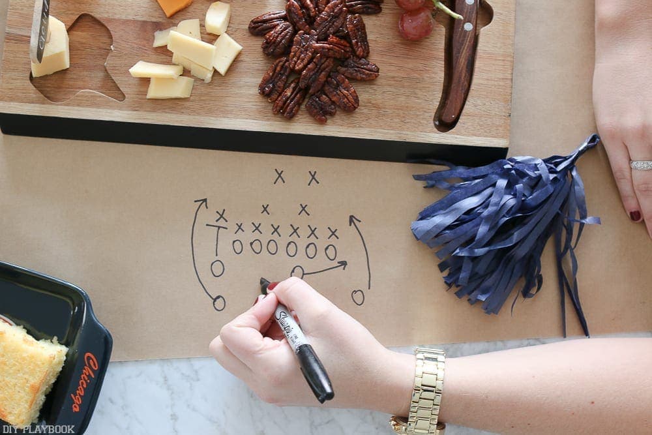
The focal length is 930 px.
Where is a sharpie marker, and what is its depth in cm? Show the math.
Position in the image: (302, 351)
Edge pixels: (261, 278), (329, 399)
Apparent span = √((329 − 261)² + (399 − 278)²) = 139 px
Physical span ≈ 9.9 cm
Distance = focal length × physical span / apparent span = 930 × 9.9 / 139 = 66.2 cm
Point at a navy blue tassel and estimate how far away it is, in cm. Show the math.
Position in the image: (507, 226)
Edge pixels: (429, 246), (585, 203)
Apparent span = √((585 − 429)² + (246 − 203)²) = 162 px
Physical span ≈ 13.3 cm
Distance = focal length × physical span / apparent span = 930 × 13.3 / 162 = 76.4 cm
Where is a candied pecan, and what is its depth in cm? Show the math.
Position in the image: (274, 79)
Edge pixels: (267, 100), (286, 57)
Apparent span = √((286 − 267)² + (100 − 57)²) = 47 px
Physical span ≈ 3.7 cm
Distance = focal length × physical span / apparent span = 930 × 3.7 / 47 = 73.2 cm
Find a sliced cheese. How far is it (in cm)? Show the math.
Position in the image: (54, 50)
Edge pixels: (45, 75), (62, 23)
Apparent span = √((62 − 45)² + (75 − 23)²) = 55 px
Physical span ≈ 4.2 cm
Distance = focal length × physical span / apparent span = 930 × 4.2 / 55 = 71.0 cm
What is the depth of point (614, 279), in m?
0.786
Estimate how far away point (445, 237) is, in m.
0.758
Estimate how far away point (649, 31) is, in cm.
76.3
